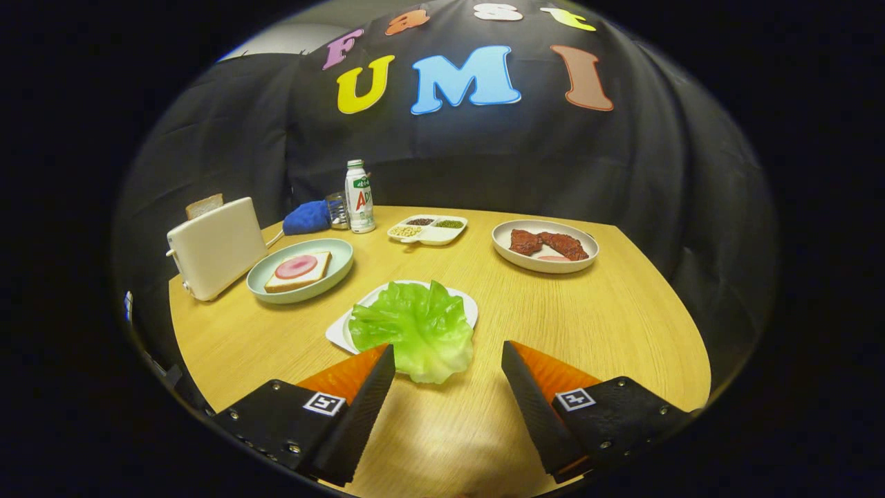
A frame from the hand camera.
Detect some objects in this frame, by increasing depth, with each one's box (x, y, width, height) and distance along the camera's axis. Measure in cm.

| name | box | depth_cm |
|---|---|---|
| green lettuce leaf | [348, 281, 125, 103] | 16.6 |
| white plate | [326, 280, 152, 74] | 20.9 |
| bread slice | [264, 251, 67, 42] | 26.3 |
| pink ham slice | [274, 255, 44, 24] | 31.3 |
| brown cooked meat | [538, 232, 51, 29] | 37.2 |
| brown cooked meat | [510, 229, 32, 27] | 38.4 |
| light green plate | [247, 239, 106, 65] | 39.1 |
| white plate | [492, 220, 107, 54] | 44.1 |
| white divided tray | [387, 214, 80, 32] | 47.2 |
| white bottle | [345, 160, 30, 73] | 48.4 |
| clear glass cup | [325, 192, 24, 38] | 53.2 |
| blue cloth | [283, 201, 47, 35] | 55.1 |

